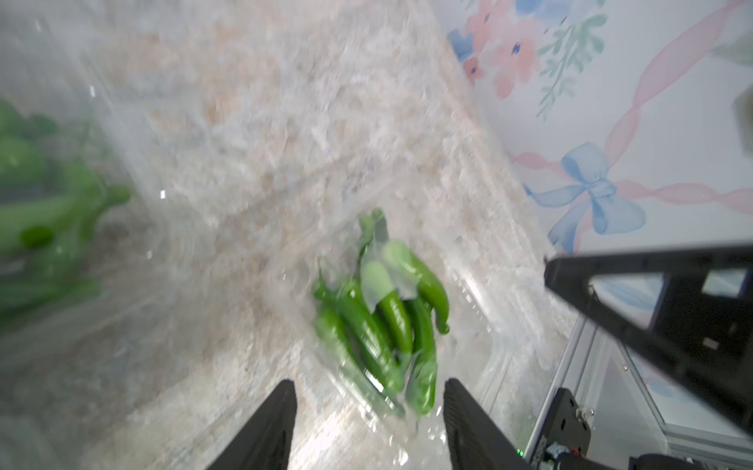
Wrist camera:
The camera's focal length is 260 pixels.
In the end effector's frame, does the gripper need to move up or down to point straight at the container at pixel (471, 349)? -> Down
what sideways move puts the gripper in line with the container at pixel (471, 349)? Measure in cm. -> 10.6cm to the right
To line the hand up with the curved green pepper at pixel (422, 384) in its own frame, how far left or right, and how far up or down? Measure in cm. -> 3.7cm to the right, 8.7cm down
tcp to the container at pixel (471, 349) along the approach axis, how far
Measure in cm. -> Around 13.4cm
